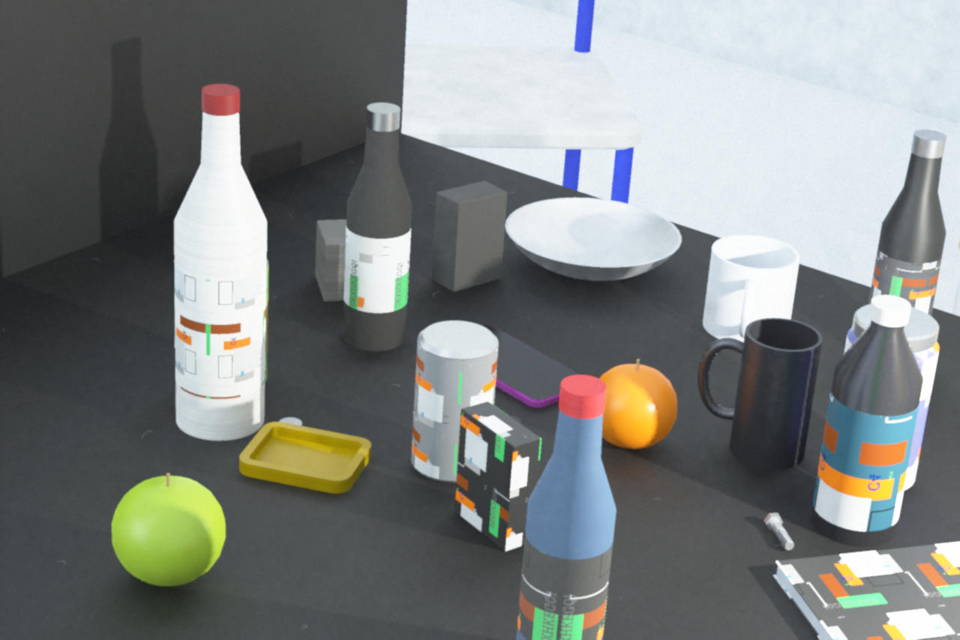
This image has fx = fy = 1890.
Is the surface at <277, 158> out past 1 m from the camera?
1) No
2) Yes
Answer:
2
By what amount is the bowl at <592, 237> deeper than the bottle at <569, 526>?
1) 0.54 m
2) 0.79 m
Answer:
2
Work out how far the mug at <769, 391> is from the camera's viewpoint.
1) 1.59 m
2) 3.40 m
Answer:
1
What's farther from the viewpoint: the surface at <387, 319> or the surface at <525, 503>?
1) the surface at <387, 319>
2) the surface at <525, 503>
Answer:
1
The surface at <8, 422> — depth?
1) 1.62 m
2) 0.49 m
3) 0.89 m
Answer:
1
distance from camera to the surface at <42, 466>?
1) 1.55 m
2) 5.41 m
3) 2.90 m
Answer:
1
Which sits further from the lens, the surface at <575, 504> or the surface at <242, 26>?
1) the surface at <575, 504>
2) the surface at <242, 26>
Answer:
2
